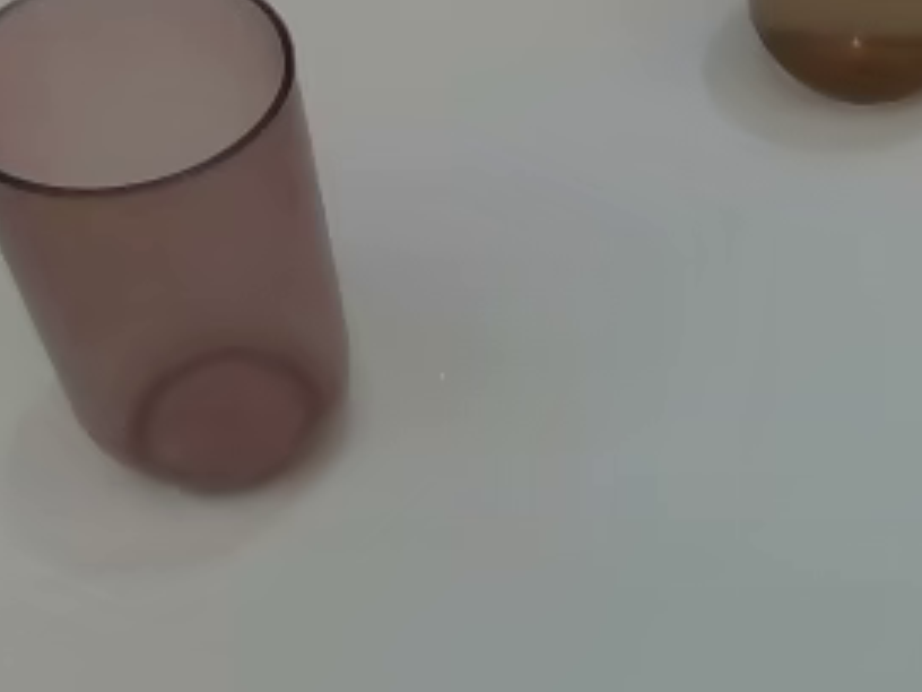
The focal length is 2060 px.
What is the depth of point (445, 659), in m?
0.411
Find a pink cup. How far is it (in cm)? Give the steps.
Location: (150, 218)
Edges: (22, 295), (314, 160)
Apparent size = √((314 − 22)² + (295 − 160)²) = 322 px
Real size ≈ 6.0 cm
Depth = focal length × real size ÷ apparent size = 2060 × 6.0 ÷ 322 = 38.4 cm
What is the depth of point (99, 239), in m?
0.372
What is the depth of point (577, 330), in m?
0.469
